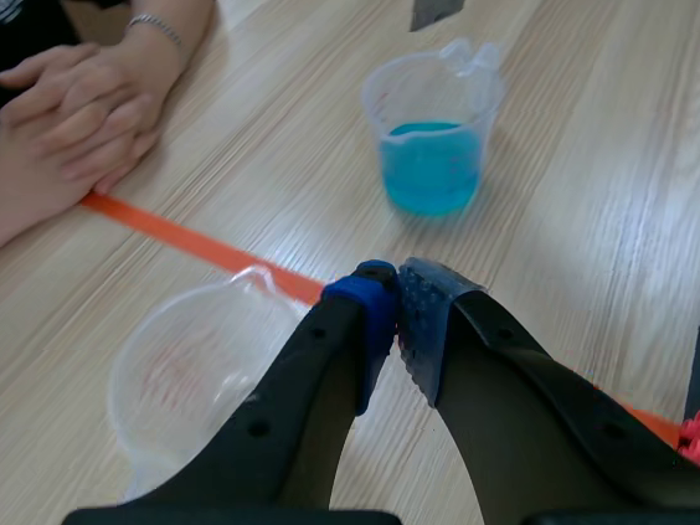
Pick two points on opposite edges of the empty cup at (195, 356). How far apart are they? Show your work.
Real span ≈ 9.3 cm
Opposite edges: (120, 446), (260, 280)
Span in pixels = √((260 - 120)² + (446 - 280)²) = 217 px
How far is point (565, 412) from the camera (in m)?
0.07
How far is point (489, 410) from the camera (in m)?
0.09
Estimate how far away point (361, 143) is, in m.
0.43
